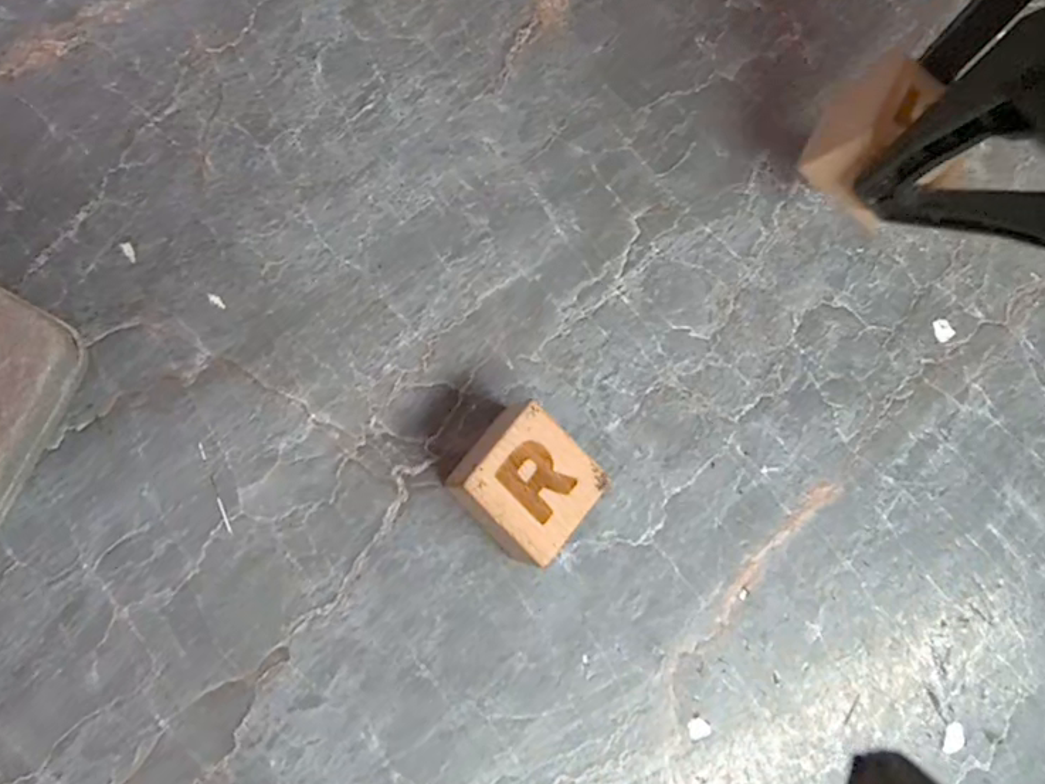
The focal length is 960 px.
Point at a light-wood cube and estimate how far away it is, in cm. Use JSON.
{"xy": [529, 482], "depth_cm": 25.8}
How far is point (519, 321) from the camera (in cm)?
29.7
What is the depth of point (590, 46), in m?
0.32
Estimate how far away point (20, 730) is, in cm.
25.7
